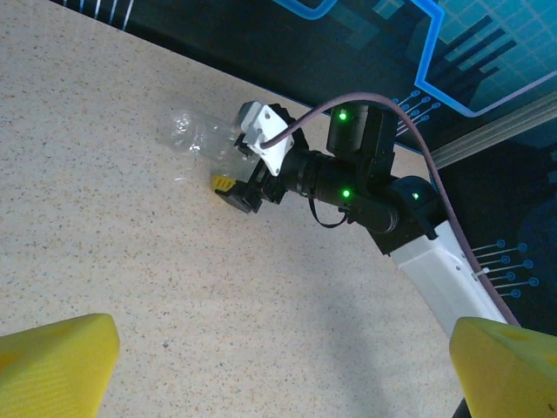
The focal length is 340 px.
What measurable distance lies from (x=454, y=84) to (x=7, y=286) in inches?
29.82

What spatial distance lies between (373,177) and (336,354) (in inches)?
11.45

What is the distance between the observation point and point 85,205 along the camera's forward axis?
374 mm

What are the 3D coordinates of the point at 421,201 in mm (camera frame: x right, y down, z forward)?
(142, -7, 336)

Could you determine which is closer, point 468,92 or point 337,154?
point 337,154

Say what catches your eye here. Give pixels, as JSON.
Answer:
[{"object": "mauve cable", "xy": [300, 122]}]

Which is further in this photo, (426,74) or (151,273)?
(426,74)

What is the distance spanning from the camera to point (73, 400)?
7.6cm

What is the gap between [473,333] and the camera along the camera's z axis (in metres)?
0.083

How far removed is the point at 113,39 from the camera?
0.465m

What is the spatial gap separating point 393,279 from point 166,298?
0.427m

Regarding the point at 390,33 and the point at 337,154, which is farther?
the point at 390,33

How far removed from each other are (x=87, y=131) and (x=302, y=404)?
0.439 m

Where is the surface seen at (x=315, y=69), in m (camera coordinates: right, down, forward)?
(0.065, -0.246, 0.597)

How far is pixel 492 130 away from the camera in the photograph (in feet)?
2.565

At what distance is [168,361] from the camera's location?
370 mm

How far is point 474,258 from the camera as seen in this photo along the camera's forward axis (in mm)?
335

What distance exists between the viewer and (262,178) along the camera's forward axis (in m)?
0.417
